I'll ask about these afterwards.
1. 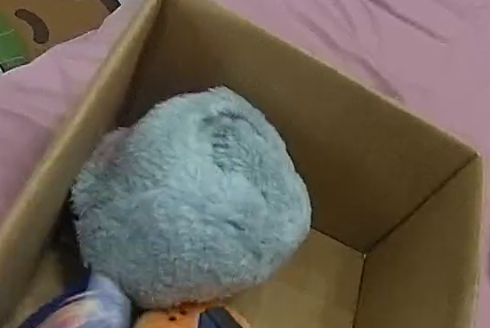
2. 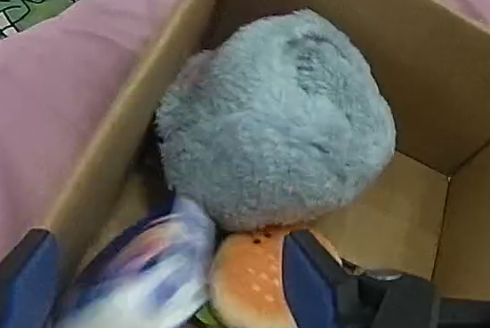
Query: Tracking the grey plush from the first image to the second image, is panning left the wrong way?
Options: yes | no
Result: yes
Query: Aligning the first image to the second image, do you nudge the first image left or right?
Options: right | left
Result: right
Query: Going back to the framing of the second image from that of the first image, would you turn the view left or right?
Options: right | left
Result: left
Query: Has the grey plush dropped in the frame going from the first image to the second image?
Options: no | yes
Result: no
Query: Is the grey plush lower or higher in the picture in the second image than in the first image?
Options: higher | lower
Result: higher
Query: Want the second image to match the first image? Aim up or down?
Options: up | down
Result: up
